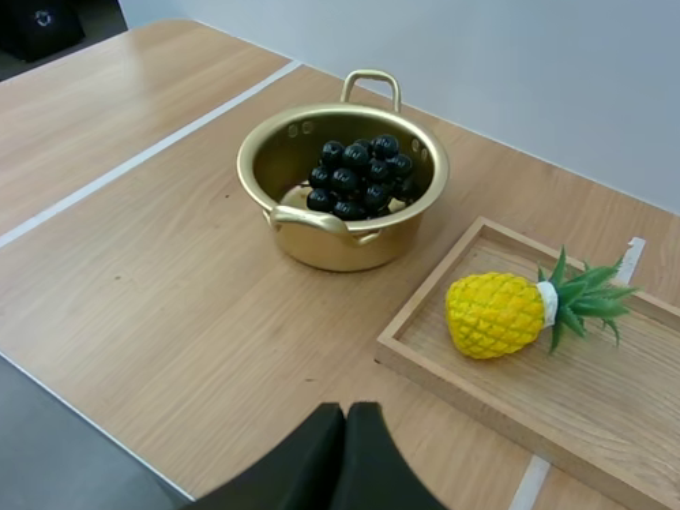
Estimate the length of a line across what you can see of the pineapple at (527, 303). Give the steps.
Physical size ≈ 13.2 cm
Endpoints: (446, 313), (637, 290)
Apparent size = √((637 − 446)² + (313 − 290)²) = 192 px
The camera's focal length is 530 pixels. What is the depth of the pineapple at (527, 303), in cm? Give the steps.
Distance from the camera = focal length × physical size ÷ apparent size = 530 × 13.2 ÷ 192 = 36.4 cm
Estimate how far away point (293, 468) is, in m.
0.082
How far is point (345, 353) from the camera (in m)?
0.385
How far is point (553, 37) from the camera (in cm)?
48.0
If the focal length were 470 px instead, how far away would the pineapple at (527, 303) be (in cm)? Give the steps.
Distance from the camera = focal length × physical size ÷ apparent size = 470 × 13.2 ÷ 192 = 32.3 cm
